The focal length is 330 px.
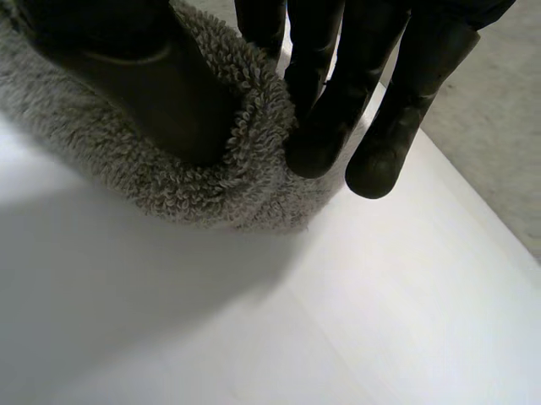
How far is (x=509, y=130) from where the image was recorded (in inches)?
21.07

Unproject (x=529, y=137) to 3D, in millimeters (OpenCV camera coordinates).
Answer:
(416, -100, 523)

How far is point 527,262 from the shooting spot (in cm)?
52.2

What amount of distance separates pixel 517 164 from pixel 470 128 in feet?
0.307

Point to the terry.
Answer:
[169,181]

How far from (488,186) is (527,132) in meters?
0.102

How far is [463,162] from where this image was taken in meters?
0.583

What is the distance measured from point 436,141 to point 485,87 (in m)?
0.111

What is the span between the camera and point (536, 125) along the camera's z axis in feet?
1.688

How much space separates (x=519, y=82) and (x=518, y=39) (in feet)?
0.207

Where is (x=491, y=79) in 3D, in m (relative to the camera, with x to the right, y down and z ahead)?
(0.361, -0.194, 0.531)

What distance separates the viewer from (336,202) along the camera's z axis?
31.0cm

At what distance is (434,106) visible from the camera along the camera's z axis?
58.5cm

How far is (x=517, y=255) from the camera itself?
0.510 metres

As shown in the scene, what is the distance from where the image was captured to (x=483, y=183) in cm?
57.5
